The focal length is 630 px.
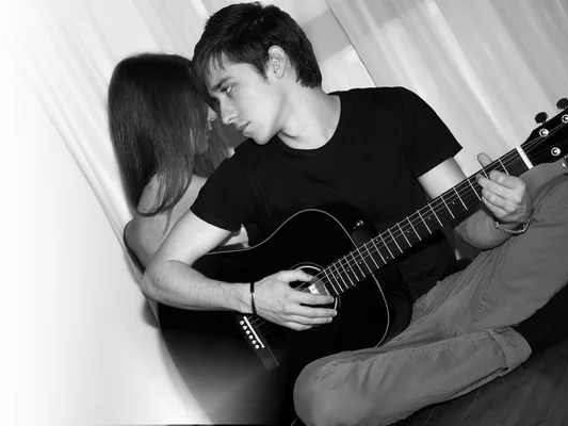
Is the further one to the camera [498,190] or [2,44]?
[2,44]

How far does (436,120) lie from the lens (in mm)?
1788

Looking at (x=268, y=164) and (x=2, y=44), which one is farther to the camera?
(x=2, y=44)

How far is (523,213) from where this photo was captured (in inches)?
59.0

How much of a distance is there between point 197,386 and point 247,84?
3.14 feet

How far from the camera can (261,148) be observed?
186cm

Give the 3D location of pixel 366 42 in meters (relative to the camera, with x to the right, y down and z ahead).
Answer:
(0.34, -0.72, 2.66)

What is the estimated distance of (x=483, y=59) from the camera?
2.63 meters

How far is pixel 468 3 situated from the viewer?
2.62 m

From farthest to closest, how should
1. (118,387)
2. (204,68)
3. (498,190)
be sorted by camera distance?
(118,387) → (204,68) → (498,190)

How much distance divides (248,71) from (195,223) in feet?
1.48

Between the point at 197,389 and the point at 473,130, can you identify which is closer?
the point at 197,389

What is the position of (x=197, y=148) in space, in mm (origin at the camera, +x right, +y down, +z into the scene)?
(-307, -229, 2247)

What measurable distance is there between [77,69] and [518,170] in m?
1.82

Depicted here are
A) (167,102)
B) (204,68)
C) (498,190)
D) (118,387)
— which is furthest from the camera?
(118,387)

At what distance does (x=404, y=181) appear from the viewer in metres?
1.79

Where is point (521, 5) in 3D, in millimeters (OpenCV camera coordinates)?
(973, -849, 2603)

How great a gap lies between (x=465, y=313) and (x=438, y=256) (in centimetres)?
20

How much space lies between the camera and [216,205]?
181 cm

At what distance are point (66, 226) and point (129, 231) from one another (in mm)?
315

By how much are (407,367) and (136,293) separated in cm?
152

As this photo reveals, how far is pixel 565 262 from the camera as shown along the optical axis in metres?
1.64

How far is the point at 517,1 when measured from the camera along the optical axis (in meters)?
2.60
